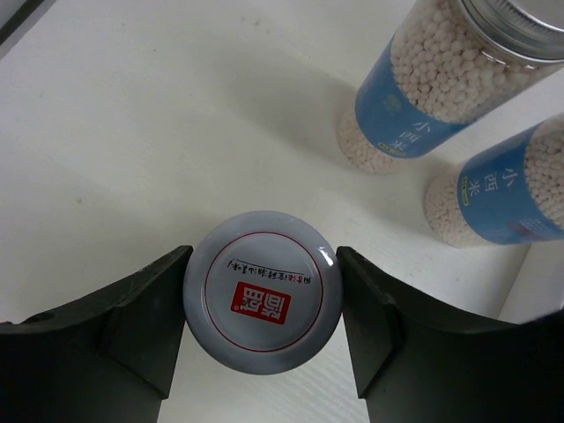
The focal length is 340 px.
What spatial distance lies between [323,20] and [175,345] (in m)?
0.25

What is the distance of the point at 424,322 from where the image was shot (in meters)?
0.07

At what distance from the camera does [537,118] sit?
0.26 metres

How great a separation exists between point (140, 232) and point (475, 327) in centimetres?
20.0

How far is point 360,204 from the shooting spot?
9.34 inches

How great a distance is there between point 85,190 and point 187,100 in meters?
0.09

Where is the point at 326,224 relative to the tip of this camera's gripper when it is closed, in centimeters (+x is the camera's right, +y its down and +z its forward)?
(3.9, -1.1, 8.3)

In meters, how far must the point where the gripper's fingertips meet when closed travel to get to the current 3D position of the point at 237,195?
0.09

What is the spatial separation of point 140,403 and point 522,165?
181 mm

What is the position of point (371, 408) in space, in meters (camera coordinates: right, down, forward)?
(0.027, 0.054, 0.096)

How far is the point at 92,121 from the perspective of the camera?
22.8 cm

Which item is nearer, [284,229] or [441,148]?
[284,229]

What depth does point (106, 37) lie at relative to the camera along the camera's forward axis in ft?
0.78

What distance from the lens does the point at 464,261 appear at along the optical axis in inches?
9.37

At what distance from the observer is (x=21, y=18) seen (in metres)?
0.24

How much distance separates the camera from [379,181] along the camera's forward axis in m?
0.24

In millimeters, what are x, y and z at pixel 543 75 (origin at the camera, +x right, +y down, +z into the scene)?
(91, -48, 115)

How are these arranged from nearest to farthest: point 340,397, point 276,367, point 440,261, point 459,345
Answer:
point 459,345 < point 276,367 < point 340,397 < point 440,261

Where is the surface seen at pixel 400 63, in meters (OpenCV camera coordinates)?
(0.054, -0.066, 0.147)

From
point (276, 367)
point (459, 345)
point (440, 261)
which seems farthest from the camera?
point (440, 261)

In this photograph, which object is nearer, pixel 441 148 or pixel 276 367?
pixel 276 367

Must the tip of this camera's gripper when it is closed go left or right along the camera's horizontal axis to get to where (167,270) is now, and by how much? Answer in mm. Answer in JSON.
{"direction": "left", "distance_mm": 32}

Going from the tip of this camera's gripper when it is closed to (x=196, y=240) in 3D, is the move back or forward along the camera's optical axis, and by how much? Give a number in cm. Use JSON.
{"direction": "forward", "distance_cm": 7.3}

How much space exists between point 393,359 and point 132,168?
0.662 feet

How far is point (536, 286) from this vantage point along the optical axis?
0.22 m

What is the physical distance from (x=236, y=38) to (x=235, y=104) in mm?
52

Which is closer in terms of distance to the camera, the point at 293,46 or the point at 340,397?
the point at 340,397
